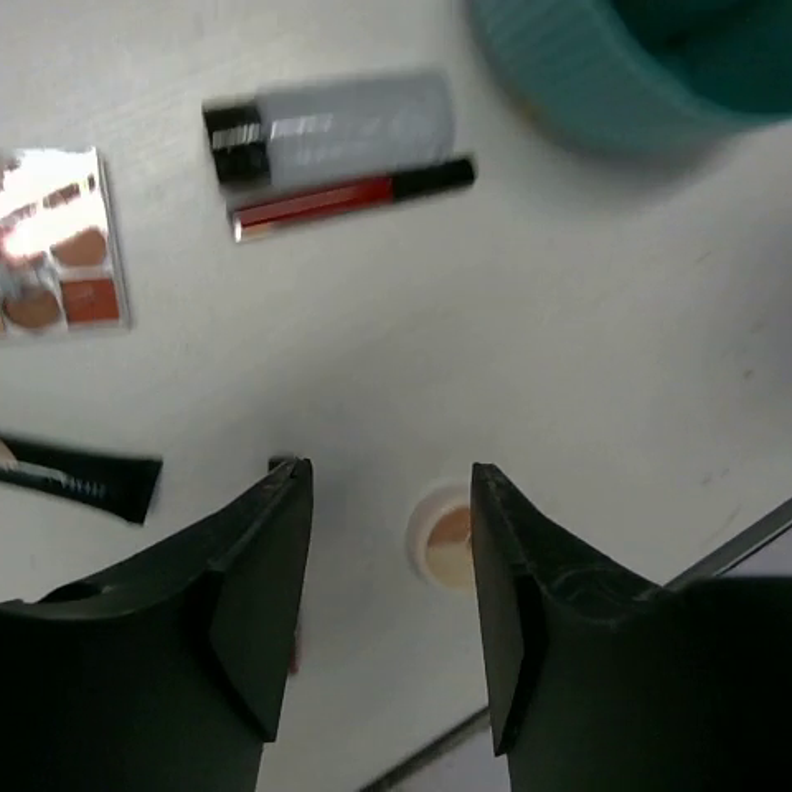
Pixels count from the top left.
To bring the black squeeze tube at pixel column 116, row 485 and the gripper together by moving only the gripper, which way should it go in the camera view: right or left?
left
To drag the black squeeze tube at pixel column 116, row 485 toward the middle of the image, which side of it do you hold, right or left?
right
